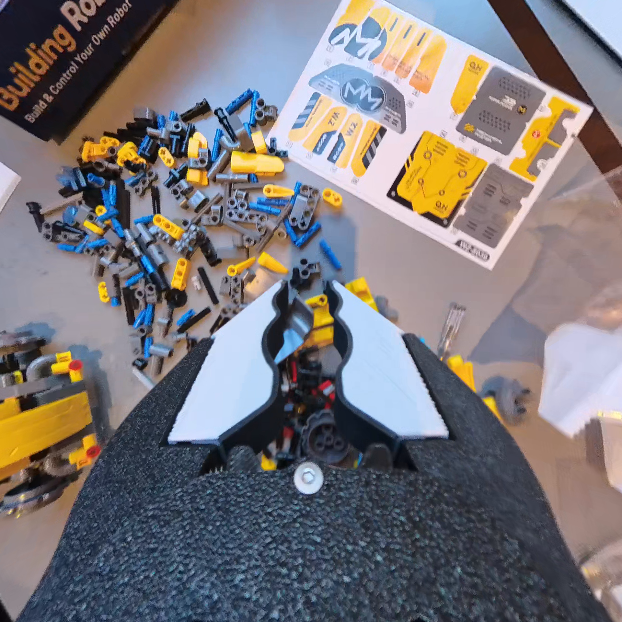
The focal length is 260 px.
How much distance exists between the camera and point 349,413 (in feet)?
0.231

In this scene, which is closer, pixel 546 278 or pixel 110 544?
pixel 110 544

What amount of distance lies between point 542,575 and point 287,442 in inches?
7.00

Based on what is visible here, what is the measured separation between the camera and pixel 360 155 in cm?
19.2

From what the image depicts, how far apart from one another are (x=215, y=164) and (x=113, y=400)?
0.665 feet

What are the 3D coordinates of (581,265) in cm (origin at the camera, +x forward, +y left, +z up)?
(18.3, -19.0, 3.2)

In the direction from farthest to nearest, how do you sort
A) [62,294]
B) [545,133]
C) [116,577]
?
[62,294] → [545,133] → [116,577]

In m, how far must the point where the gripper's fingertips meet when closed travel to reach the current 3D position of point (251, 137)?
0.126

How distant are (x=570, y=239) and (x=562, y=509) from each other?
193 millimetres

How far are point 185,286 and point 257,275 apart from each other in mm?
58

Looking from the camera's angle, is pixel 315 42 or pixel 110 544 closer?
pixel 110 544

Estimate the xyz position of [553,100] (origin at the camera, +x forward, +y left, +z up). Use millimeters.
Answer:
(181, -168, 146)

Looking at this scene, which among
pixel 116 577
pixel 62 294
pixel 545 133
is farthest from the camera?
pixel 62 294

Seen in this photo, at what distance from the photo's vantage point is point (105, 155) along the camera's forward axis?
0.201 metres

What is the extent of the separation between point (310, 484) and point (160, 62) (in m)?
0.294

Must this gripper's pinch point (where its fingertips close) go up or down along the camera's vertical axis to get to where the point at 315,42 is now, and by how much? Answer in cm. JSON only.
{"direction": "up", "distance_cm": 18.4}

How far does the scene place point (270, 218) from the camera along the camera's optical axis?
196 mm

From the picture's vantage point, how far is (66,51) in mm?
171

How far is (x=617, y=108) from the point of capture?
0.587 feet

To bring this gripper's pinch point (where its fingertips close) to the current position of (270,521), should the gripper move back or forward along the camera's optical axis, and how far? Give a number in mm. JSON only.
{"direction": "back", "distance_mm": 107}

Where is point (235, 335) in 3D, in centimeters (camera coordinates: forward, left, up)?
(9.6, 2.8, -0.9)

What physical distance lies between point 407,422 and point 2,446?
0.212m

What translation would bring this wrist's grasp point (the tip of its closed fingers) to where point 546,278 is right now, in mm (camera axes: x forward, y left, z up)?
(32, -168, 9)

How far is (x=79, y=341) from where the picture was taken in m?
0.212

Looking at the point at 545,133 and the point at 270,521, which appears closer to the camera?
the point at 270,521

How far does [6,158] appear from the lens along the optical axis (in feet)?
0.693

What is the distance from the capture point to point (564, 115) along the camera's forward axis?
0.181m
